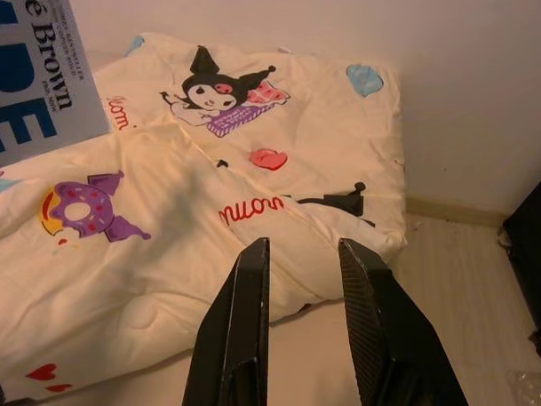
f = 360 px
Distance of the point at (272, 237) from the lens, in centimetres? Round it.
42 cm.
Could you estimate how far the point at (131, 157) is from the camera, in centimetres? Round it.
49 cm.
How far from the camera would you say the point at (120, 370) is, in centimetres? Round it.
38 cm.
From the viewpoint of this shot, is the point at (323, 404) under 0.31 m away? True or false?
False.
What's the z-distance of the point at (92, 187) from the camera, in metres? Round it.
0.45 m.
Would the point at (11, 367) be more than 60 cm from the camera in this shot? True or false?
False.
